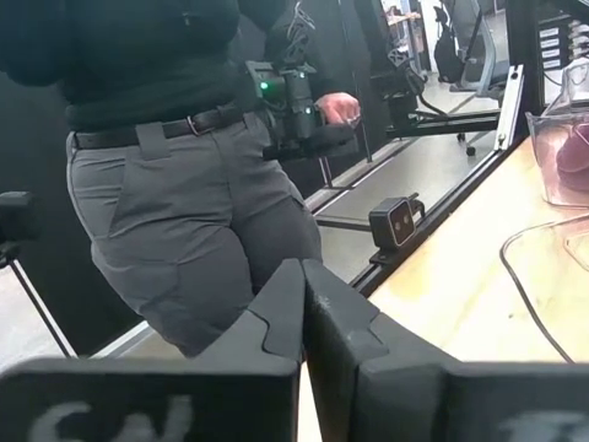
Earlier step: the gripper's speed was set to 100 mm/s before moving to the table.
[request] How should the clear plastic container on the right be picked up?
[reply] Gently by its sides, kept upright
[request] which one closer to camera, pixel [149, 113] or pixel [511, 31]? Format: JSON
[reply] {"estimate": "pixel [149, 113]"}
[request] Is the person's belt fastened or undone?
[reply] Fastened
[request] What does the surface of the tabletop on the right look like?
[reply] It is a pale, wood-coloured surface.
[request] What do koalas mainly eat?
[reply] Koalas mainly eat eucalyptus leaves.
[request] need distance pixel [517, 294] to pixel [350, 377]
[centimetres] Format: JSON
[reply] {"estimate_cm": 35.5}
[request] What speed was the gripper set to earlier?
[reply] The gripper was set to 100 mm/s.
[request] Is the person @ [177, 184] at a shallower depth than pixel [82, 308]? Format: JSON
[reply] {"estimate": true}
